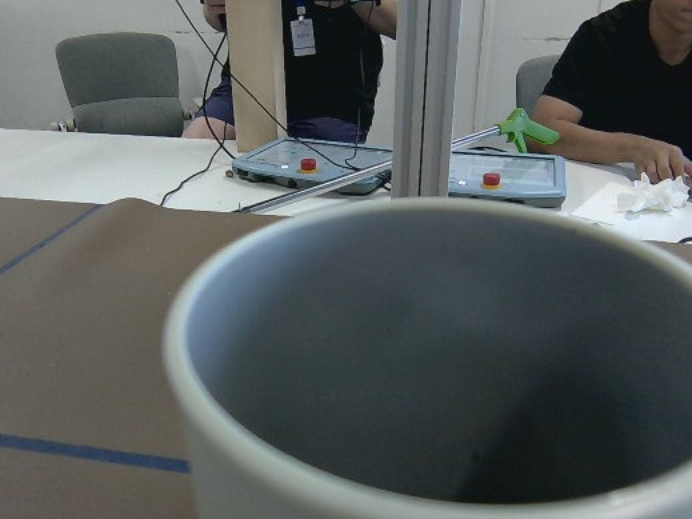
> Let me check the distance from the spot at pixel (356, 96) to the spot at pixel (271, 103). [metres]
Roughly 0.42 metres.
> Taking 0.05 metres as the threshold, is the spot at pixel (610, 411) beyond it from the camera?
yes
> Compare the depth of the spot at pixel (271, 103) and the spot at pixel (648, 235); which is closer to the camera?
The spot at pixel (648, 235), I think.
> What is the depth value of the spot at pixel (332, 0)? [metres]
That's 1.49 metres.
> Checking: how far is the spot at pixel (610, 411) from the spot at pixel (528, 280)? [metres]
Approximately 0.03 metres.
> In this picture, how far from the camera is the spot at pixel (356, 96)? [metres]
1.64 metres.
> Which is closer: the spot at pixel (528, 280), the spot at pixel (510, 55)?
Closer: the spot at pixel (528, 280)
